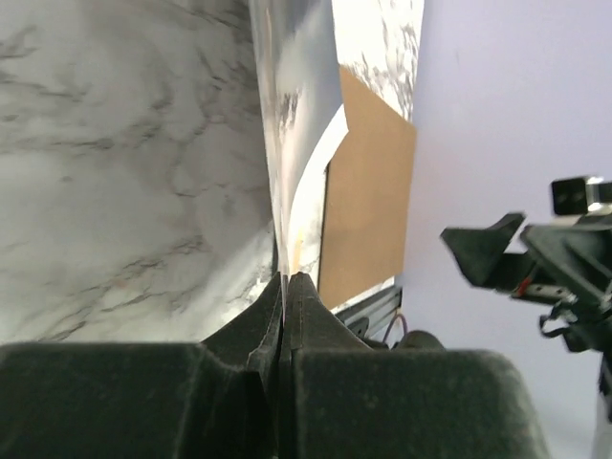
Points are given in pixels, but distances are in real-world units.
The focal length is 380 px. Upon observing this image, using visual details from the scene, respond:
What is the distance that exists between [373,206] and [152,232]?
42.2 centimetres

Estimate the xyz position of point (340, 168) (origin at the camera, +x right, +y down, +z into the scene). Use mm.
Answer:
(41, -82, 473)

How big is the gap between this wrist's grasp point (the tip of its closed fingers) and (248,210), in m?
0.185

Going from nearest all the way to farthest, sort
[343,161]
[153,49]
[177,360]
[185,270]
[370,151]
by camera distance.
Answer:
[177,360]
[153,49]
[185,270]
[343,161]
[370,151]

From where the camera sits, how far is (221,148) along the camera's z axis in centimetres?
28.6

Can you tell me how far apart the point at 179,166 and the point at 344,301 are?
1.149ft

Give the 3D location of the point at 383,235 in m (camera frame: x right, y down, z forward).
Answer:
(0.135, 0.003, 0.672)

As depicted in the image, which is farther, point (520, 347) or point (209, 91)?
point (520, 347)

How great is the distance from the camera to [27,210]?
0.175 metres

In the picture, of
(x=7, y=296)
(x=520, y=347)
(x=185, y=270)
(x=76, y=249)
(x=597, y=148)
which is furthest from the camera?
(x=520, y=347)

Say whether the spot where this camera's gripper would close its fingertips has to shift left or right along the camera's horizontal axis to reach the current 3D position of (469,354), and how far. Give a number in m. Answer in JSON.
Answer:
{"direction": "right", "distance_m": 0.021}

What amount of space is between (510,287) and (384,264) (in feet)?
1.088

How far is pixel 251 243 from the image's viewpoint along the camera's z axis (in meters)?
0.335

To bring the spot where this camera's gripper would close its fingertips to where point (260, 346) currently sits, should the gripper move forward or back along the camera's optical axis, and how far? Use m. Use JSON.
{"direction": "back", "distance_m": 0.071}

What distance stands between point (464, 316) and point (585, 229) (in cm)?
50.1

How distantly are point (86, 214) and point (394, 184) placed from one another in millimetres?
575

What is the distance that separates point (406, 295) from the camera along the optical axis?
81.6 centimetres

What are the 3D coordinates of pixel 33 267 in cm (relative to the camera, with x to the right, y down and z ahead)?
(-13.4, 1.6, 18.1)

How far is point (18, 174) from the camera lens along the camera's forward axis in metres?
0.171

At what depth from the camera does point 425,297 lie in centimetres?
79.8

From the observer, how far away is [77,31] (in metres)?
0.186

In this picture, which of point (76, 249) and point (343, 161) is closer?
point (76, 249)

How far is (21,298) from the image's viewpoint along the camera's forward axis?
17.8 centimetres

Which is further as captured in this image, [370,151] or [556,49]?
[556,49]

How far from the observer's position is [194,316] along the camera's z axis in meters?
0.282

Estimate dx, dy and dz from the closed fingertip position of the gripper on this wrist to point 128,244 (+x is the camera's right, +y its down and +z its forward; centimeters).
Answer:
(-10.3, -1.3, 7.6)

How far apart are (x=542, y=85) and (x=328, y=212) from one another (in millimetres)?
518
